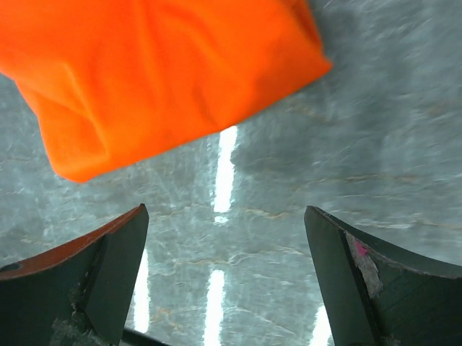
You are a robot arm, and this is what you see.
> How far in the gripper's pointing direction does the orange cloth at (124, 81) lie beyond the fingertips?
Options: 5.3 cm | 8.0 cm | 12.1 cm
8.0 cm
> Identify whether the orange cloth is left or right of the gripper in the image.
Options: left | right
left
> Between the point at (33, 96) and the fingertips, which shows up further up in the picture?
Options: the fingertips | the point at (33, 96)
the point at (33, 96)
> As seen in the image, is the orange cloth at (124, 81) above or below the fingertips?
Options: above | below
above
